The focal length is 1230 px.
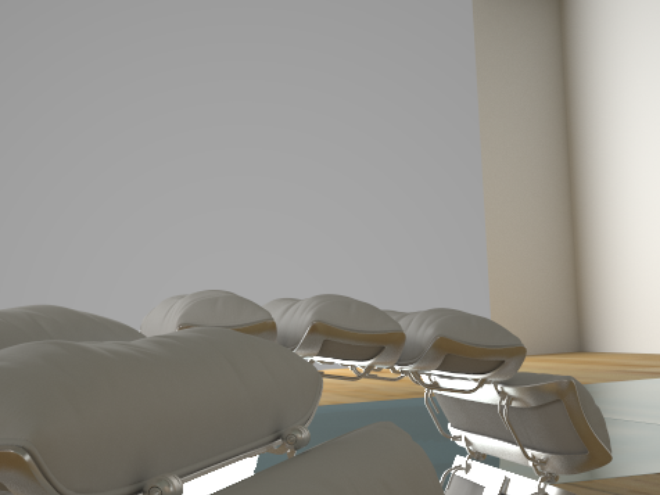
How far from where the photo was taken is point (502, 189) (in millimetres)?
8327

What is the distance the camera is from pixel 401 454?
987 millimetres

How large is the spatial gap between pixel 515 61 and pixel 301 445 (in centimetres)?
765

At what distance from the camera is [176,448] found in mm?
811

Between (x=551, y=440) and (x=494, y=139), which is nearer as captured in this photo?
(x=551, y=440)

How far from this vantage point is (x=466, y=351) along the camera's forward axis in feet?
5.12

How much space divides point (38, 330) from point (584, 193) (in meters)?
7.62

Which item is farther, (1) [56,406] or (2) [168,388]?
(2) [168,388]

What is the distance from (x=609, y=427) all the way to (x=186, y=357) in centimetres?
298

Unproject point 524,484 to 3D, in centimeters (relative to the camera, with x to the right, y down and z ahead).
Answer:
(28, 34, 176)

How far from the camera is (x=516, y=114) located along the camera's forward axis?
8401 millimetres

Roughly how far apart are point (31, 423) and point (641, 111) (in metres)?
7.43

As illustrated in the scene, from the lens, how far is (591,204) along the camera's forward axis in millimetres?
8272

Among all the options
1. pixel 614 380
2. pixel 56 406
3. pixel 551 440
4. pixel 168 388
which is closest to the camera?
pixel 56 406

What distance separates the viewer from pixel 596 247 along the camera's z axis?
823 cm

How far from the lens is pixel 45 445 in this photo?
2.09 feet

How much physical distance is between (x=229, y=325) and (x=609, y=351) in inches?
273

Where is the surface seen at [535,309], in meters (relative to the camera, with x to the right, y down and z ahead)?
(1.37, 0.42, 8.35)

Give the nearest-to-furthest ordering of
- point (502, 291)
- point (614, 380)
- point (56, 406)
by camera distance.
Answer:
1. point (56, 406)
2. point (614, 380)
3. point (502, 291)

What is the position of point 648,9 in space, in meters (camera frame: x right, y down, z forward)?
(1.91, -1.43, 7.62)

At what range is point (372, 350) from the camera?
1.56m

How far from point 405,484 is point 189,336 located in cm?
20

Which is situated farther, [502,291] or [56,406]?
[502,291]
